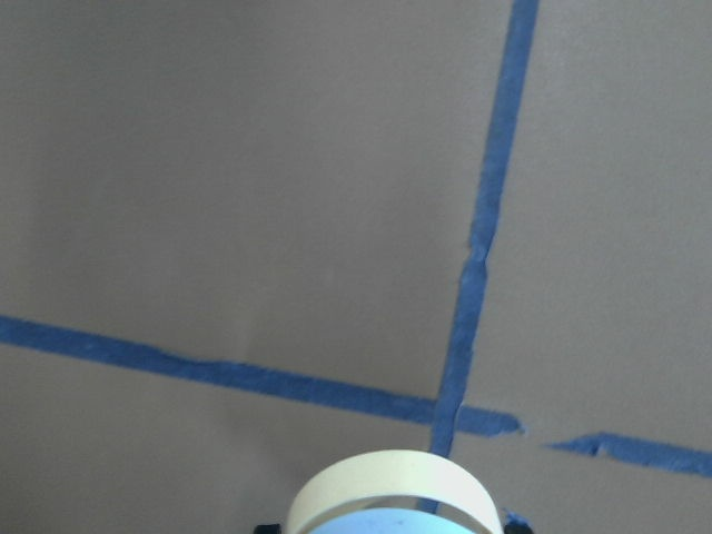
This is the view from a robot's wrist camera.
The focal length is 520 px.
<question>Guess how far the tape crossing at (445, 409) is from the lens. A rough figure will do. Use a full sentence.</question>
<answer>The estimated depth of the tape crossing at (445, 409) from the camera is 8 in.</answer>
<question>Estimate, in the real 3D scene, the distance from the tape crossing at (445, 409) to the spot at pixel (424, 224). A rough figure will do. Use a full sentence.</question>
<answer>The spot at pixel (424, 224) lies at a distance from the tape crossing at (445, 409) of about 3 in.</answer>
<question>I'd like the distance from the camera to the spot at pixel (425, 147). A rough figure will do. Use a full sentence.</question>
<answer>From where the picture was taken, the spot at pixel (425, 147) is about 8 in away.</answer>
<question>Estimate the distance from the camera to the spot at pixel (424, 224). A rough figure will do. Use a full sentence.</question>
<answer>The spot at pixel (424, 224) lies at roughly 8 in from the camera.</answer>
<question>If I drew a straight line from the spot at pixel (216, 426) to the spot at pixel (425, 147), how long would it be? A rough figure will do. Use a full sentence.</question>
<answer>The spot at pixel (425, 147) lies at a distance from the spot at pixel (216, 426) of about 5 in.</answer>
